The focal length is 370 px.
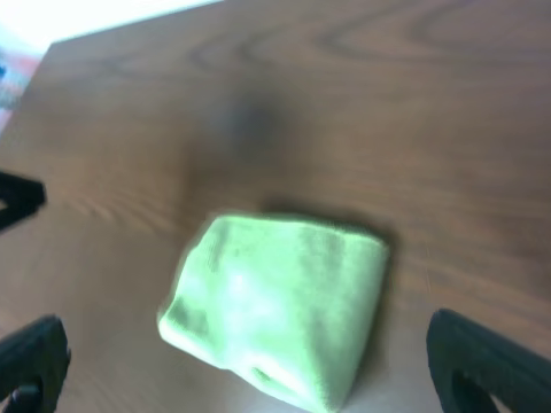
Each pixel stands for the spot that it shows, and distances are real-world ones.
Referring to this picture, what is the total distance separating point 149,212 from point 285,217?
0.17 meters

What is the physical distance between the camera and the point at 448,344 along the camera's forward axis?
0.292ft

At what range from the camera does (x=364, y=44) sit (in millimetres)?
365

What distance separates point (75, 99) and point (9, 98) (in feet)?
1.53

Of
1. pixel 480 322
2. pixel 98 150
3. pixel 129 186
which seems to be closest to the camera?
pixel 480 322

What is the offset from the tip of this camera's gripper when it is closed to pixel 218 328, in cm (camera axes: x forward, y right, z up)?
(15.7, -3.0, -4.9)

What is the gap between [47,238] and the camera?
1.617ft

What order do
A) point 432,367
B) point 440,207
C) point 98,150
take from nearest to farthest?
point 432,367 < point 440,207 < point 98,150

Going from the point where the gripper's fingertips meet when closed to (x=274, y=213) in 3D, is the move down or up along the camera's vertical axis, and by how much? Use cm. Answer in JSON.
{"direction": "up", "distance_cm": 2.8}

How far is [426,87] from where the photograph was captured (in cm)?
31.8

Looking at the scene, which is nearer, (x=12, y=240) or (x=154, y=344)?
(x=154, y=344)

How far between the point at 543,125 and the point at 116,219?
0.41m

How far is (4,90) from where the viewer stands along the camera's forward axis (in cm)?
89.2

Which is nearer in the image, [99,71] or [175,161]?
[175,161]

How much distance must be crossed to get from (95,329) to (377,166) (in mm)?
329

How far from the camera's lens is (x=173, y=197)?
40.4 cm

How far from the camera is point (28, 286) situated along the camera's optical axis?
0.47 metres

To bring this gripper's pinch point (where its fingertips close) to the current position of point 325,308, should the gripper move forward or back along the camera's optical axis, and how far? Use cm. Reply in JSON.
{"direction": "forward", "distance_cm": 14.3}

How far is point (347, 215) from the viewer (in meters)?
0.31

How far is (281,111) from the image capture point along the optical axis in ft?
1.25

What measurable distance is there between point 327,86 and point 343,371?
0.837ft

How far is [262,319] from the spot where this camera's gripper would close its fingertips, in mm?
150

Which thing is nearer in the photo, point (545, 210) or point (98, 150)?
point (545, 210)

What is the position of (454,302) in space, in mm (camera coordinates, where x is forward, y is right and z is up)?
(251, 114, -62)

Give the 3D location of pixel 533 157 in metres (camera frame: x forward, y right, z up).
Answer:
(0.262, 0.169, 0.032)

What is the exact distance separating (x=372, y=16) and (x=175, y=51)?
282 mm

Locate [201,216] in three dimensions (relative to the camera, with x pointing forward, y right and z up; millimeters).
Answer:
(375, -76, -10)
